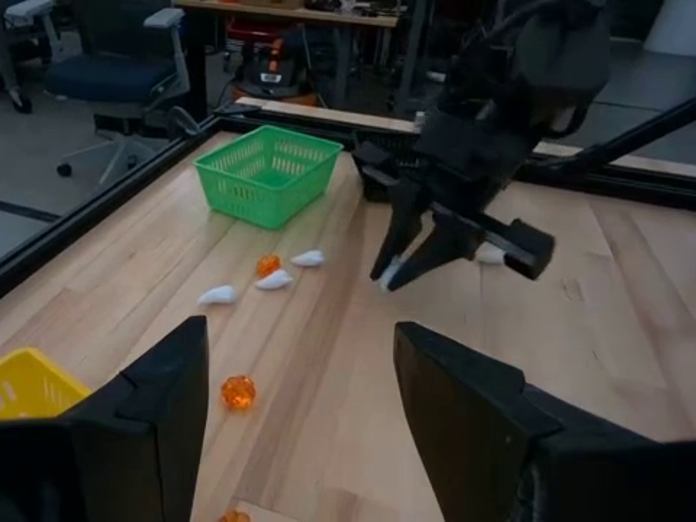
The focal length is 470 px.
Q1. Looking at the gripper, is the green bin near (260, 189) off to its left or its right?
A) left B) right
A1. A

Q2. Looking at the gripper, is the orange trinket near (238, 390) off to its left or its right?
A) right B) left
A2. B

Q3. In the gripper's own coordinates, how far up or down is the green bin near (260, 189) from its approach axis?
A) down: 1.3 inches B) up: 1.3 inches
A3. A

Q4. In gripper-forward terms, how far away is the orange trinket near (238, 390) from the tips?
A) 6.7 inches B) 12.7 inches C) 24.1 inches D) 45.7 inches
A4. A

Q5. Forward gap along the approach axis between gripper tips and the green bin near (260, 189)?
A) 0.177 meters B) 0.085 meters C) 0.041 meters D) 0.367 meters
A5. D

